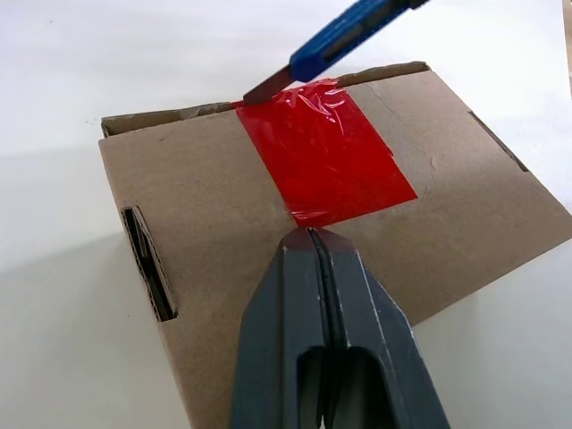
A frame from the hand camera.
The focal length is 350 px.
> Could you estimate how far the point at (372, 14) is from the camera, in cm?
11.1
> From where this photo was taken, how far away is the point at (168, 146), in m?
0.118
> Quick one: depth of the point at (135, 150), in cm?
11.5
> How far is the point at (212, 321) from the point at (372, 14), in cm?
10.4
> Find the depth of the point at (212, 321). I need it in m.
0.089
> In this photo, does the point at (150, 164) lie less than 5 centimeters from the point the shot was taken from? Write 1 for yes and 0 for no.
0
